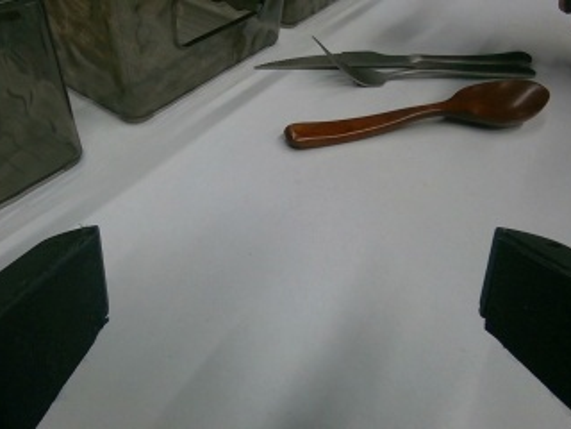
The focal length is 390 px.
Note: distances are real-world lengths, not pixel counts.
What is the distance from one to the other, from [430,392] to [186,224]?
0.12 metres

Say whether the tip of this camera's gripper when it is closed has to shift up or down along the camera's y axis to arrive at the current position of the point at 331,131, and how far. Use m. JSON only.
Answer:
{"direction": "up", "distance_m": 0.054}

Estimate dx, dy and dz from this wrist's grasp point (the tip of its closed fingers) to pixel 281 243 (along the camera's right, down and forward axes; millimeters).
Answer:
(-4, 5, 57)

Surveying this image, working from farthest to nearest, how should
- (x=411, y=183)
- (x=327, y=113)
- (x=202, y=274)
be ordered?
(x=327, y=113)
(x=411, y=183)
(x=202, y=274)

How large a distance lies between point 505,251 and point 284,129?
16.2cm

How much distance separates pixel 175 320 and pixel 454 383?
10.3cm

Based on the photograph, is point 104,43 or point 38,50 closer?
point 38,50

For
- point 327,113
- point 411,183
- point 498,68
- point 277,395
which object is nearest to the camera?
point 277,395

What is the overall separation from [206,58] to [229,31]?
0.02 meters

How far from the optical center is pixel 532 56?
343 mm

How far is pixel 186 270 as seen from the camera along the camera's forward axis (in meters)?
0.15

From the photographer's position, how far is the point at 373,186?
8.07 inches

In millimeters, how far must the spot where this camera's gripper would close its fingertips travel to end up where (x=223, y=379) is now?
56

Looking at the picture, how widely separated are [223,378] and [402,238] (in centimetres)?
10.3

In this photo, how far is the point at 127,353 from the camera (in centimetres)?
13.0

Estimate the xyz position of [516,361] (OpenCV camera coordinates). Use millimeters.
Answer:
(87, 56, 152)

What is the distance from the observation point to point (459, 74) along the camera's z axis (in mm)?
299

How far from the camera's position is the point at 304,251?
0.561 feet

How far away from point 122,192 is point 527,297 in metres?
0.16

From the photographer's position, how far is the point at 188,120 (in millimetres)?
219

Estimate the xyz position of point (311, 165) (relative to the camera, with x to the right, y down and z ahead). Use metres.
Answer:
(0.013, -0.026, 0.209)

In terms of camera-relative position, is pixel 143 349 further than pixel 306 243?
No

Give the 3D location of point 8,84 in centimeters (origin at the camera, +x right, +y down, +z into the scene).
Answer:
(-10.4, -4.8, 13.7)

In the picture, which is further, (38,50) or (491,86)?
(491,86)

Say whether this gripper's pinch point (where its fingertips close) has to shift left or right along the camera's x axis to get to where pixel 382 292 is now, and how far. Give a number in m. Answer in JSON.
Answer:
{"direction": "right", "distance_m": 0.038}

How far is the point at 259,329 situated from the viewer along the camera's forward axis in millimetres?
144

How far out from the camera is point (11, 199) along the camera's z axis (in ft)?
0.54
